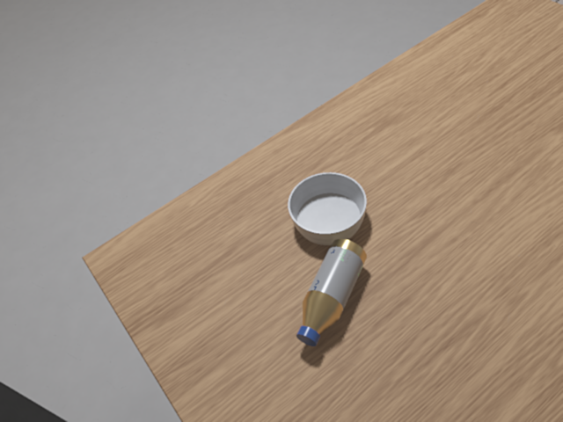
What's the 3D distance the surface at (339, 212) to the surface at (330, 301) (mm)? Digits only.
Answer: 196
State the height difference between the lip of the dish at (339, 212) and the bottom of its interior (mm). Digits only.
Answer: 41
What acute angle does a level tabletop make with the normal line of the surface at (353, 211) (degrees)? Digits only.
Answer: 89
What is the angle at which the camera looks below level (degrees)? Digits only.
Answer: 51
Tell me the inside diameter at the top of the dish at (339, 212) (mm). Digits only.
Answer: 119
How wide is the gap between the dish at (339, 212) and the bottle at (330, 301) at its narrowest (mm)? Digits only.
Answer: 12
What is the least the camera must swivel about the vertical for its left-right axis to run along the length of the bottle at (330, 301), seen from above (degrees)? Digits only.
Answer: 63
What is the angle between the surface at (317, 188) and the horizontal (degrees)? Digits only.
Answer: 76
